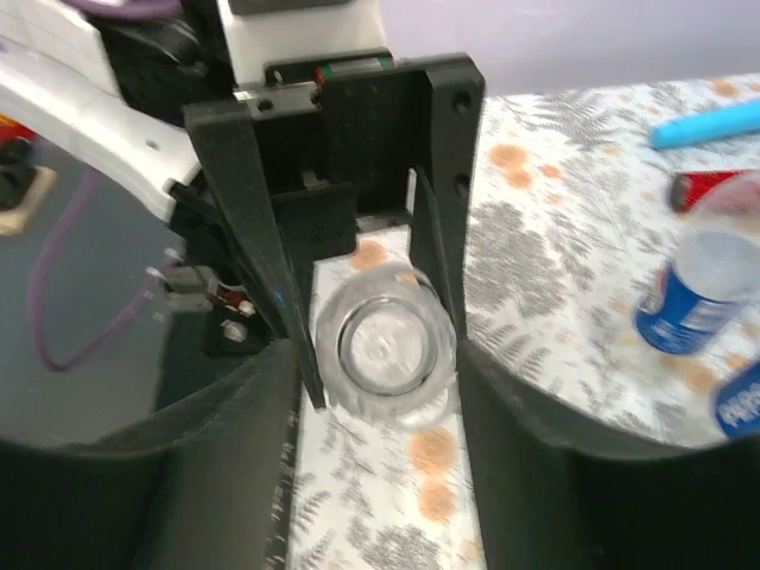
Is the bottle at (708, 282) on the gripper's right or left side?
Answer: right
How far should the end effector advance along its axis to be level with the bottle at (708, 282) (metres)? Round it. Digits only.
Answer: 0.10
